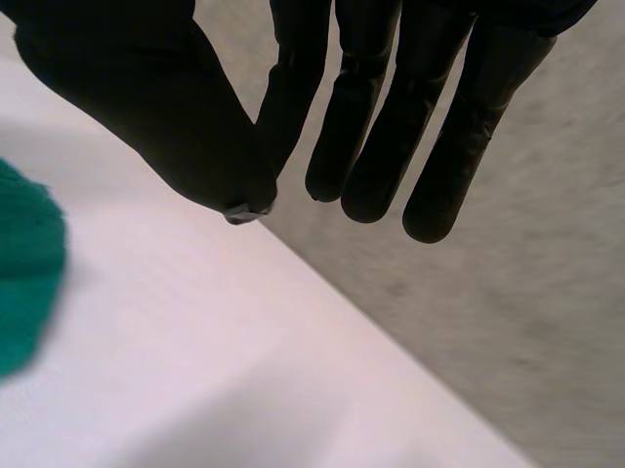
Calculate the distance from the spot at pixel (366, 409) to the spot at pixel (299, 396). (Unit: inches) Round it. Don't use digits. Four inches
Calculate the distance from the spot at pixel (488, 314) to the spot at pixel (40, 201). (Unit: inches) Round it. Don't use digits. Twenty-four inches
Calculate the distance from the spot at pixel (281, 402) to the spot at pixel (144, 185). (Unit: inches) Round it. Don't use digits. Fifteen inches
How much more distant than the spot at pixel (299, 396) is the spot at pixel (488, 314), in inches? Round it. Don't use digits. Seven inches
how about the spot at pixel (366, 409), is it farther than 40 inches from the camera No
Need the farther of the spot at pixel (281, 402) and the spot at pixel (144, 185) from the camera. The spot at pixel (144, 185)
